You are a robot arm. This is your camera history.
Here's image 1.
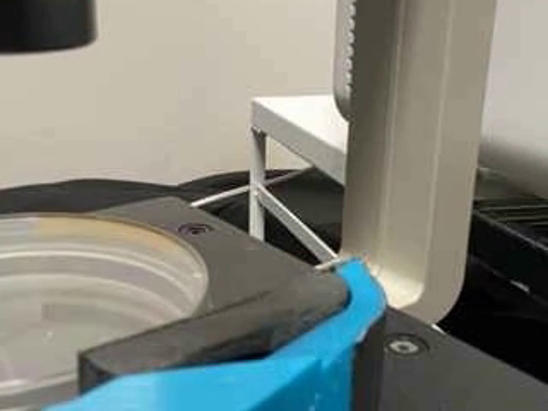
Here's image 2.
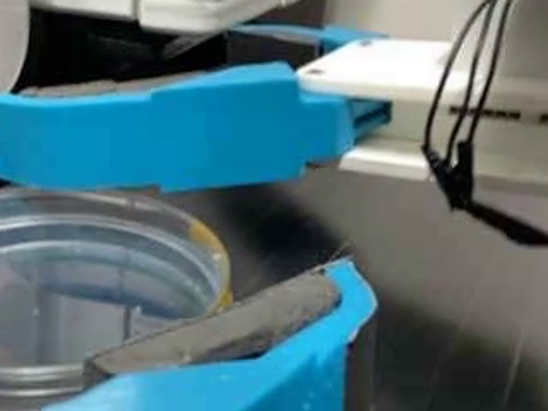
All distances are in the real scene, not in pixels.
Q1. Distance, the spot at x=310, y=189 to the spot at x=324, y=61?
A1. Approximately 2.8 inches.

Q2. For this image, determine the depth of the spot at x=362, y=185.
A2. Approximately 12.6 inches.

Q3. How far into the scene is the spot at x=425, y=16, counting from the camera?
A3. Approximately 28.2 inches.

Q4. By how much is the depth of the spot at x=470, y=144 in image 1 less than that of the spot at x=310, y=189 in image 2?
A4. 2.5 inches.

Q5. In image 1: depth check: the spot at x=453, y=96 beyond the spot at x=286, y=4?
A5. No.

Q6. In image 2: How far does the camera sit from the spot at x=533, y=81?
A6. Approximately 8.3 inches.

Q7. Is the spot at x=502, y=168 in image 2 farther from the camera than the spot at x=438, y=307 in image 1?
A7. No.

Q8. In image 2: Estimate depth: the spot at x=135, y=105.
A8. Approximately 8.5 inches.

